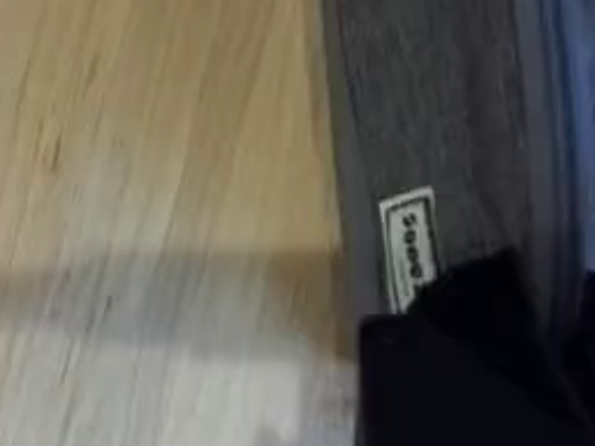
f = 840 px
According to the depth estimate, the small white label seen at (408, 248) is 22.6 centimeters from the camera.
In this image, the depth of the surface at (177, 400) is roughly 26.4 centimeters.
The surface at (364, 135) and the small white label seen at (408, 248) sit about 3.7 centimeters from each other.
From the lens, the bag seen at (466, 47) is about 20.8 centimeters away.
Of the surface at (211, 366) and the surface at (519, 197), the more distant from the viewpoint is the surface at (211, 366).
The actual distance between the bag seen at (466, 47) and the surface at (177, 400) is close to 13.9 centimeters.
